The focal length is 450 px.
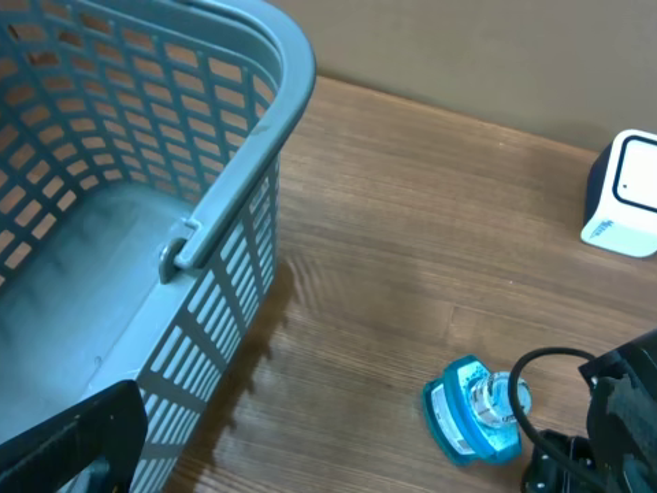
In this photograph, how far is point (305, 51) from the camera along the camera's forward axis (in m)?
0.254

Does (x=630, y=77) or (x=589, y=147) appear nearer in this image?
(x=630, y=77)

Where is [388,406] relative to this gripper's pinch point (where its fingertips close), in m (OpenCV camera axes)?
(0.052, 0.124, 0.339)

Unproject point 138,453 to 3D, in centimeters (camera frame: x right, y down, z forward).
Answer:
(-4.0, 4.4, 9.7)

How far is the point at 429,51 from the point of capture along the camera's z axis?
556 millimetres

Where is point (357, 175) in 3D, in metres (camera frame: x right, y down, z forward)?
(0.038, -0.089, 0.563)

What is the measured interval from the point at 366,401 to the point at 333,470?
6.8 cm

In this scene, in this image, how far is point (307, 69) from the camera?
246 mm

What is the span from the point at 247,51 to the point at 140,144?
20.8 centimetres

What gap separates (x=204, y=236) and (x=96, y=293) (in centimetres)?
32.9

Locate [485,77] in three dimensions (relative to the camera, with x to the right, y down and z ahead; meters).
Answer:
(0.204, -0.220, 0.560)

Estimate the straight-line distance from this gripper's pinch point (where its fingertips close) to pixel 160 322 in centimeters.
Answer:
12.1

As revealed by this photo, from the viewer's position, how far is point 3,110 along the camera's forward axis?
38.2 centimetres

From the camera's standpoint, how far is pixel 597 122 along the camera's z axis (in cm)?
55.5

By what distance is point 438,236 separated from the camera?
0.522 meters

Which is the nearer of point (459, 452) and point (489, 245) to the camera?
point (459, 452)

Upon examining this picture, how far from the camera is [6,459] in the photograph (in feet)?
0.219

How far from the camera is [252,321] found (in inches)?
18.76

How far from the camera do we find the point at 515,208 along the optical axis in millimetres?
539

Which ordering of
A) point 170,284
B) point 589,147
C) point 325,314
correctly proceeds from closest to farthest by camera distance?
point 170,284 → point 325,314 → point 589,147

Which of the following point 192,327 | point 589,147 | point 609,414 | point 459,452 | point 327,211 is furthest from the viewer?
point 589,147

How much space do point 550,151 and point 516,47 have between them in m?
0.152

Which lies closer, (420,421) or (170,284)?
(170,284)

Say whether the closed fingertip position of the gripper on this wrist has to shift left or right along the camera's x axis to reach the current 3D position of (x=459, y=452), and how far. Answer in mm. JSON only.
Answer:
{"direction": "right", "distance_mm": 110}

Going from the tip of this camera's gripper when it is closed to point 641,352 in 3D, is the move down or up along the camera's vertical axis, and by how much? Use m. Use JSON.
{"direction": "down", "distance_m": 0.026}

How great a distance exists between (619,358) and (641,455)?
210 millimetres

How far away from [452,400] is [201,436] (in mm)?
235
